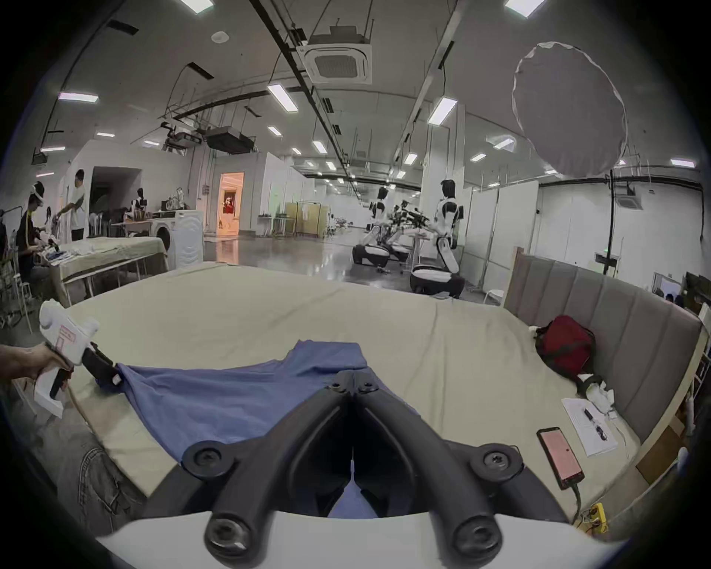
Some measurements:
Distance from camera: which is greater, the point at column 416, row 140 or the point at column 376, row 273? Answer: The point at column 416, row 140.
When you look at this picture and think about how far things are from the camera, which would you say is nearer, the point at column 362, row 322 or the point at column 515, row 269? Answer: The point at column 362, row 322.
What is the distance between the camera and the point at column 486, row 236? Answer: 307.4 cm.
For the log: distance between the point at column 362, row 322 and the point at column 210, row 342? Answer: 47.8 cm.
